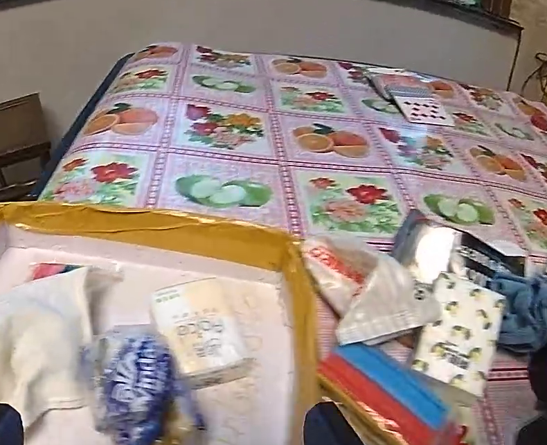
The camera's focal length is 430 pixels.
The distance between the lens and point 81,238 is 0.29 m.
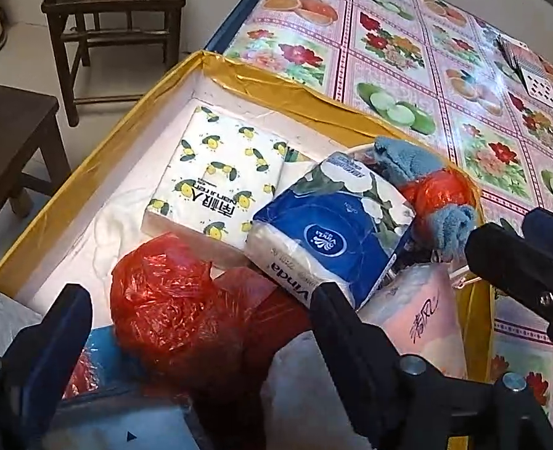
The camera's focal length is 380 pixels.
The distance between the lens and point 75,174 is 0.16 m.
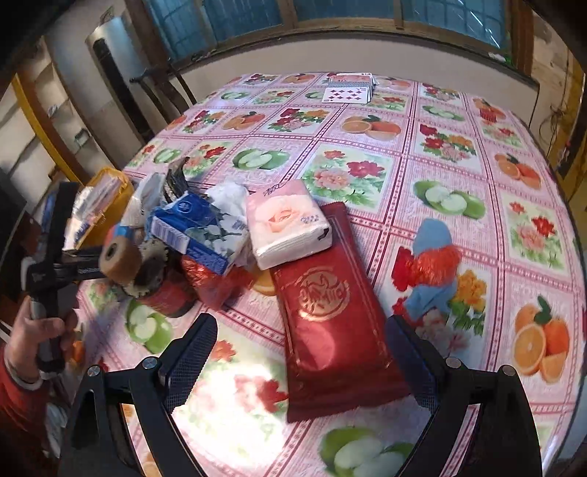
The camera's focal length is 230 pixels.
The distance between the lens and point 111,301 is 0.21 m.
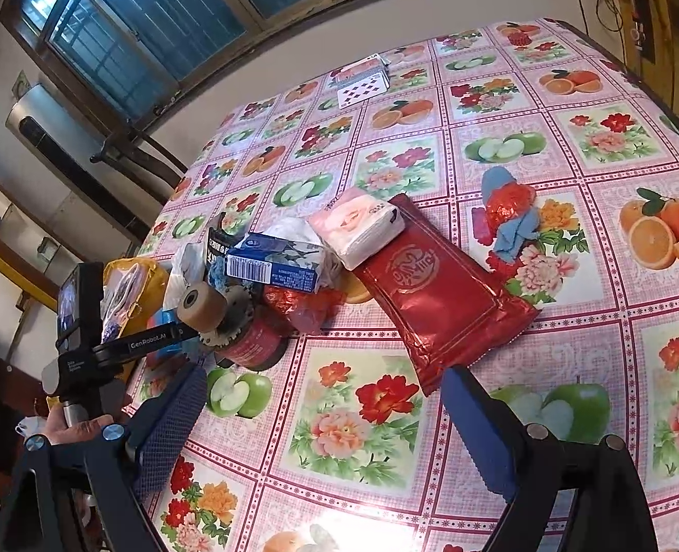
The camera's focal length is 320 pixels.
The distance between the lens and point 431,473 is 0.15 m.
